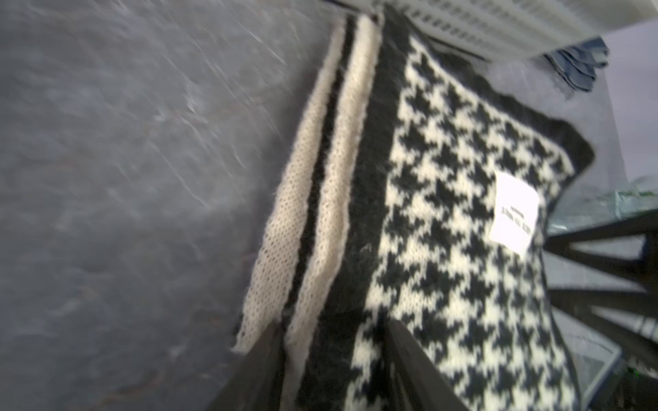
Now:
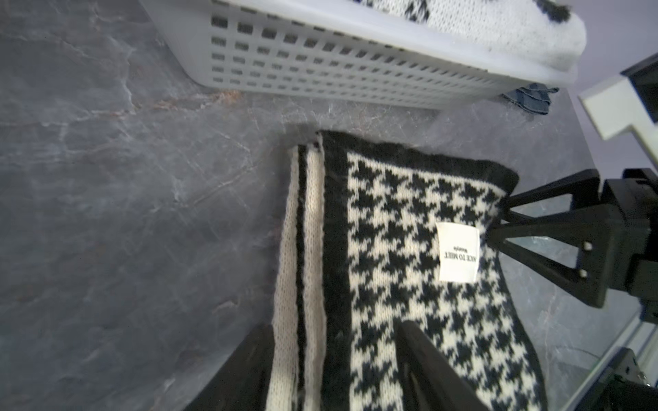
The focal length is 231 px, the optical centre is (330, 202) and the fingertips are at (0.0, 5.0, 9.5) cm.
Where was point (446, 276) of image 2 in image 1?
[497, 237]
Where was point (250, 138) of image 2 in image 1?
[286, 48]
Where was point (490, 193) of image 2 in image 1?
[559, 162]
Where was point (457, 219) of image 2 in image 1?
[519, 175]
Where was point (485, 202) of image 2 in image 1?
[552, 169]
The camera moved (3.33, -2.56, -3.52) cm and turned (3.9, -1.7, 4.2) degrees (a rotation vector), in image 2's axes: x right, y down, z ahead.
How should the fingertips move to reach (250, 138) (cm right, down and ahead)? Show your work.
Same point in image 1: (286, 48)
Lens distortion: small
With the camera's turn undone = (286, 48) rotated by (-3.9, 1.7, -4.2) degrees = (285, 74)
Parallax in y = 74 − 138 = -64 px
Pixels from centre = 74 − 202 = -128 px
Depth = (focal length × move down − pixels from centre × move ahead) ÷ parallax = (231 × (-2.56) − (-128) × (-3.52)) ÷ (-64) = (-591.36 − 450.56) ÷ (-64) = -1041.92 ÷ (-64) = 16.3 cm
Right of the camera ≈ -5.7 cm
Down from the camera ≈ -4.2 cm
From the fingertips = (right, down, depth) − fingertips = (-5.7, -4.2, 16.3) − (0.0, 5.0, 9.5) = (-5.7, -9.2, 6.8) cm
Between the fingers? no
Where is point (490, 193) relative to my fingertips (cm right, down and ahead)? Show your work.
Same point in image 1: (559, 162)
Lens distortion: small
With the camera's turn undone = (559, 162) rotated by (-3.9, 1.7, -4.2) degrees = (567, 160)
Parallax in x = 567 − 490 = 77 px
Pixels from centre = 567 − 330 = 237 px
Depth = (focal length × move right − pixels from centre × move ahead) ÷ parallax = (231 × 3.33 − 237 × (-3.52)) ÷ 77 = (769.23 − (-834.24)) ÷ 77 = 1603.47 ÷ 77 = 20.8 cm
Right of the camera = (x − centre x) × depth ÷ focal length = (490 − 330) × 20.8 ÷ 231 = 14.4 cm
Down from the camera = (y − centre y) × depth ÷ focal length = (193 − 202) × 20.8 ÷ 231 = -0.8 cm
From the fingertips = (right, down, depth) − fingertips = (14.4, -0.8, 20.8) − (0.0, 5.0, 9.5) = (14.4, -5.8, 11.3) cm
Between the fingers? no
